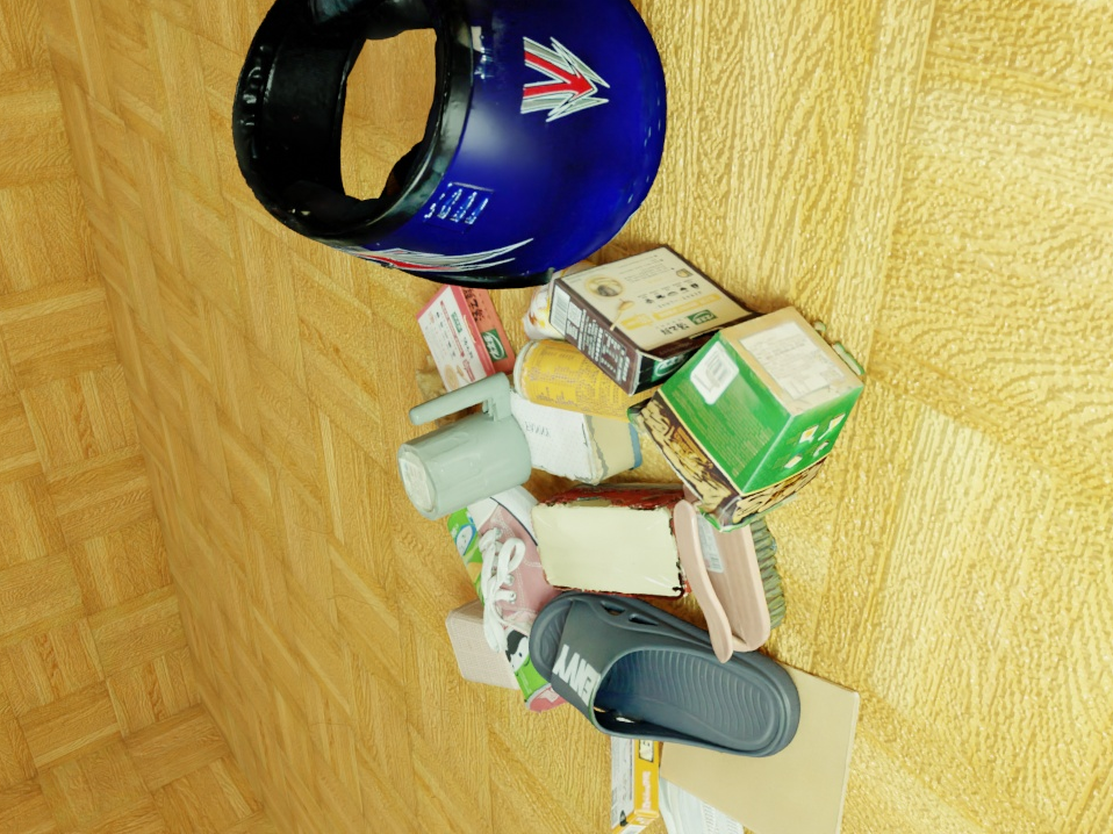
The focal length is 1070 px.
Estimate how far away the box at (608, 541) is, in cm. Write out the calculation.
Edge pixels: (535, 539), (675, 539)
Real span across the line of sight ≈ 12.2 cm
Span in pixels = 675 - 535 = 140 px
Distance = focal length * real span / span in pixels = 1070 * 12.2 / 140 = 93.2 cm
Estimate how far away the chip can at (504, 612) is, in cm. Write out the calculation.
Edge pixels: (485, 499), (552, 709)
Real span across the line of sight ≈ 23.6 cm
Span in pixels = sqrt((552 - 485)^2 + (709 - 499)^2) = 220 px
Distance = focal length * real span / span in pixels = 1070 * 23.6 / 220 = 114.8 cm
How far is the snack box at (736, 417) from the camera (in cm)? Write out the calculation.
Edge pixels: (684, 486), (841, 344)
Real span across the line of sight ≈ 14.7 cm
Span in pixels = sqrt((841 - 684)^2 + (486 - 344)^2) = 212 px
Distance = focal length * real span / span in pixels = 1070 * 14.7 / 212 = 74.2 cm
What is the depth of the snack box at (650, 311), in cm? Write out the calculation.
Edge pixels: (560, 276), (672, 374)
Real span across the line of sight ≈ 11.0 cm
Span in pixels = sqrt((672 - 560)^2 + (374 - 276)^2) = 149 px
Distance = focal length * real span / span in pixels = 1070 * 11.0 / 149 = 79.0 cm
